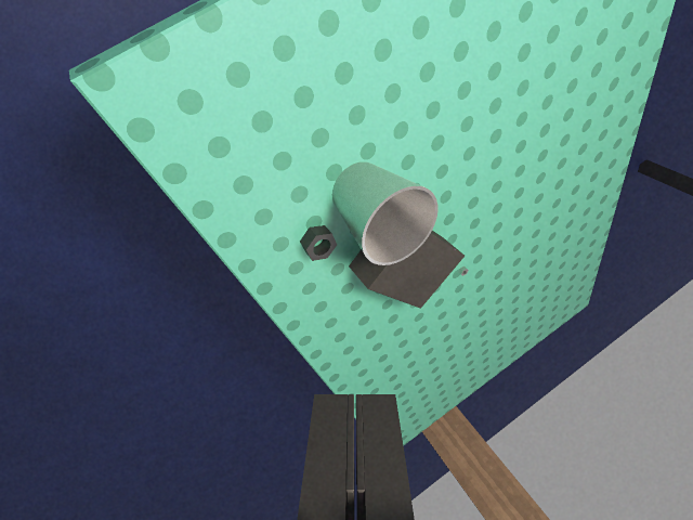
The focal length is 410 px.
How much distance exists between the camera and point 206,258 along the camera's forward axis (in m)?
1.23

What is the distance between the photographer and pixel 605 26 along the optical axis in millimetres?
472

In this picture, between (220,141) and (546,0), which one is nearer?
(220,141)

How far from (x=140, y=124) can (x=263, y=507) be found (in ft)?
8.95

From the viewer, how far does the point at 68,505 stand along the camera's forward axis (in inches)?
61.68

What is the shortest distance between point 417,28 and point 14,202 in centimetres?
96.4

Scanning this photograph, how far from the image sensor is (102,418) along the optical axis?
4.573 ft

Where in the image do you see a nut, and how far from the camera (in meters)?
[321, 248], 0.440 meters

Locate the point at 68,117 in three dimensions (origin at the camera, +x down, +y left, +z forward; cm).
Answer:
(-30.1, 58.6, 85.5)

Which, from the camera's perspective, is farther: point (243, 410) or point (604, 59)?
point (243, 410)

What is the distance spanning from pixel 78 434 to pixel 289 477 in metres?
1.36

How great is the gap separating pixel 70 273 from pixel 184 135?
0.95 metres

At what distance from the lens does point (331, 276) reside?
1.597 ft

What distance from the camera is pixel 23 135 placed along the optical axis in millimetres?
835

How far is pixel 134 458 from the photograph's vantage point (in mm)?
1602

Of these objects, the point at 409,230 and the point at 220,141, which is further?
the point at 409,230

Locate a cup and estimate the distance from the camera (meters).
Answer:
(392,219), 0.424 meters

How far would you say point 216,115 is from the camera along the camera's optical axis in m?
0.31

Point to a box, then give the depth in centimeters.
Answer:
[410, 272], 48.1 centimeters

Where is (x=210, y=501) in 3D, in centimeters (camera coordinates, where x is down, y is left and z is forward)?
(124.7, 70.3, 209.6)
